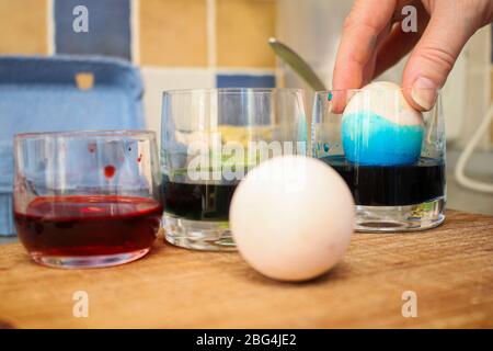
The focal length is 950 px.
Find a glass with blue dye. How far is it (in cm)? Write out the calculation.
Position in the image: (383, 156)
Opposite edges: (339, 91), (434, 226)
Span in pixels = √((434 - 339)² + (226 - 91)²) = 165 px
Real span ≈ 9.5 cm
Depth = focal length · real span / span in pixels = 950 · 9.5 / 165 = 54.7 cm
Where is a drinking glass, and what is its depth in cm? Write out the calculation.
Position in the image: (220, 154)
Opposite edges: (165, 237), (266, 89)
Span in pixels = √((266 - 165)² + (237 - 89)²) = 179 px
Real span ≈ 9.4 cm
Depth = focal length · real span / span in pixels = 950 · 9.4 / 179 = 49.9 cm
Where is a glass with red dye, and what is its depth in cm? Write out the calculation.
Position in the image: (87, 196)
Opposite edges: (14, 197), (160, 195)
Span in pixels = √((160 - 14)² + (197 - 195)²) = 146 px
Real span ≈ 7.2 cm
Depth = focal length · real span / span in pixels = 950 · 7.2 / 146 = 46.8 cm
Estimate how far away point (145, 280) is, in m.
0.45
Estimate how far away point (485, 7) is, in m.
0.60
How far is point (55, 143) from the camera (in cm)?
46.3
